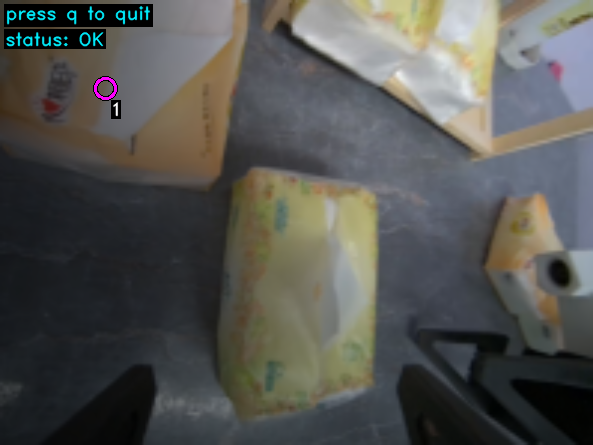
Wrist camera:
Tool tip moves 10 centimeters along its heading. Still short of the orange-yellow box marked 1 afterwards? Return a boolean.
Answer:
False
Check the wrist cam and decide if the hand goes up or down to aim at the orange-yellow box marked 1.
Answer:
Up.
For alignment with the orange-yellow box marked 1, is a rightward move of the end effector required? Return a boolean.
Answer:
False
